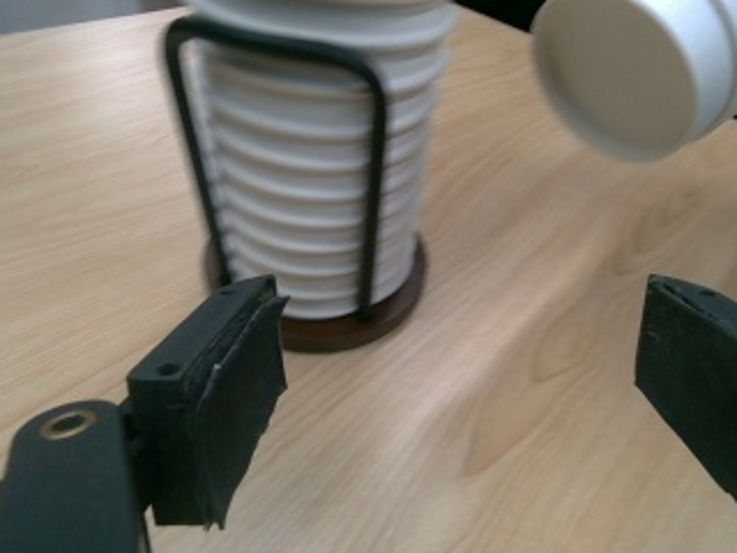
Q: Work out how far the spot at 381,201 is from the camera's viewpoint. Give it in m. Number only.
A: 0.172
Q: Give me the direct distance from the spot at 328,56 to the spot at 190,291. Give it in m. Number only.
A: 0.144
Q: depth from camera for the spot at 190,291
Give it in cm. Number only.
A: 23.9
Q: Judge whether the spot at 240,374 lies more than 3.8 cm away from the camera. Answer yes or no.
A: Yes.
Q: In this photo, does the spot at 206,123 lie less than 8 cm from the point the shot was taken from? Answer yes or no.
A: No.
